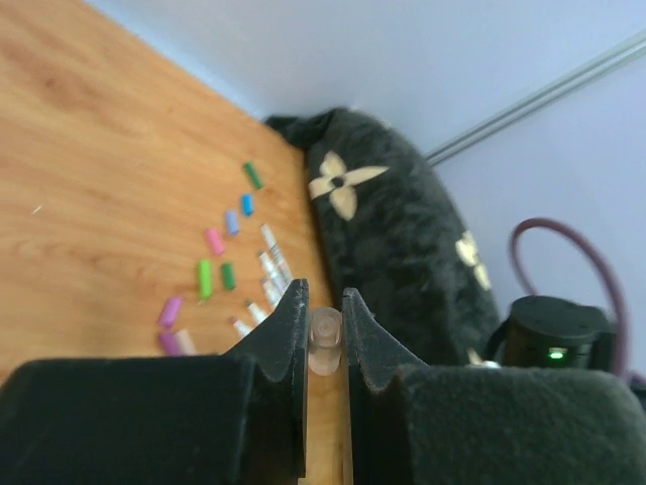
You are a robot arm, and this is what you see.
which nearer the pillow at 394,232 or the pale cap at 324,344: pale cap
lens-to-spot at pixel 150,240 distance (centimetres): 38.9
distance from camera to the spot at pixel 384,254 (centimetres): 58.8
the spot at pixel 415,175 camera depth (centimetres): 66.0
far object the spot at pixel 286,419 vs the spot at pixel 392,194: spot at pixel 392,194
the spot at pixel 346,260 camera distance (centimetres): 61.2
